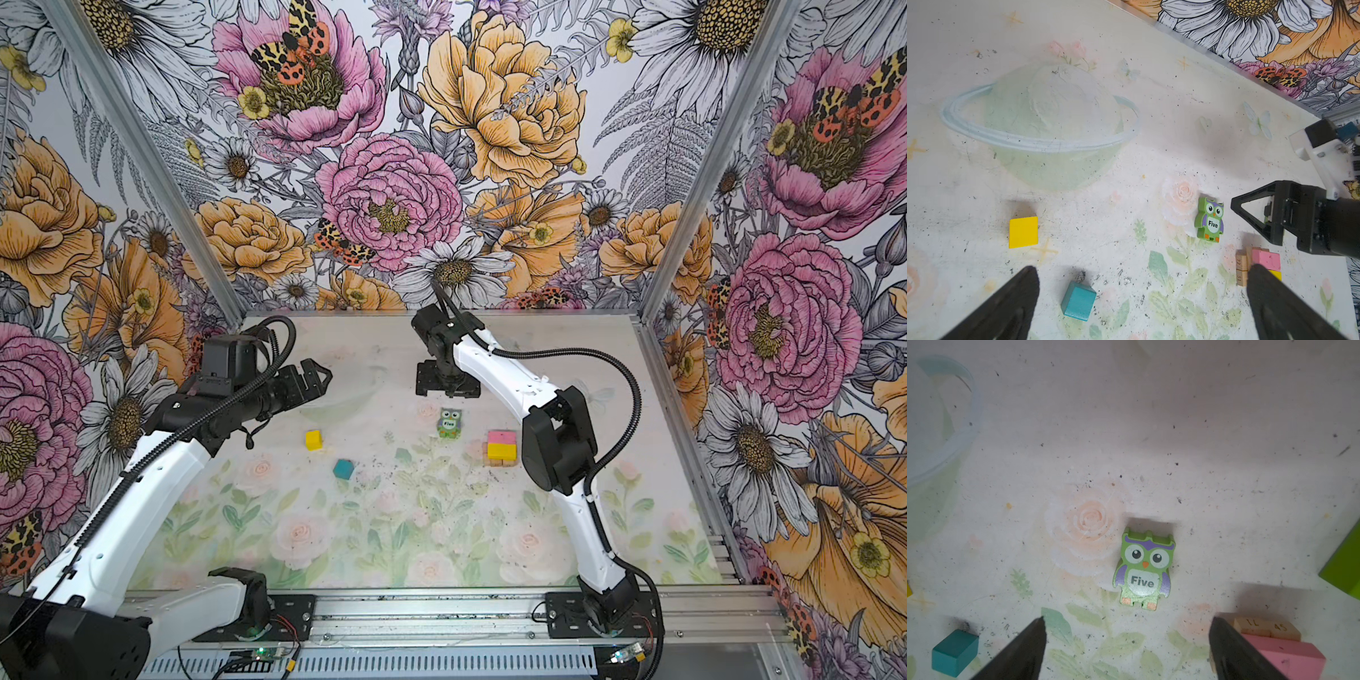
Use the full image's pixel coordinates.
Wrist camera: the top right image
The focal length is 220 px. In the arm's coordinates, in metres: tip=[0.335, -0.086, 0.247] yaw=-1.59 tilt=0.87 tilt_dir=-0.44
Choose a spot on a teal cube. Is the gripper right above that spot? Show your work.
Teal cube: pixel (1078, 301)
Where the gripper would land: (1066, 246)
Gap right in the picture ~ 0.015 m
Gap up in the picture ~ -0.056 m
Picture right, in the arm's axes = (cos(yaw), sin(yaw)) = (cos(-1.59), sin(-1.59)) = (-0.019, -1.000)
Picture up, in the arm's axes = (-sin(yaw), cos(yaw)) = (1.000, -0.019)
Move = gap right * picture right + gap up * picture up = 0.015 * (-0.019, -1.000) + (-0.056) * (1.000, -0.019) = (-0.056, -0.014) m
New position = tip + move = (0.335, -0.086) + (-0.056, -0.014) = (0.279, -0.100) m
Distance to move = sqrt((-0.056)**2 + (-0.014)**2) = 0.058 m
Lined up (within 0.02 m)? 0.058 >= 0.02, so no
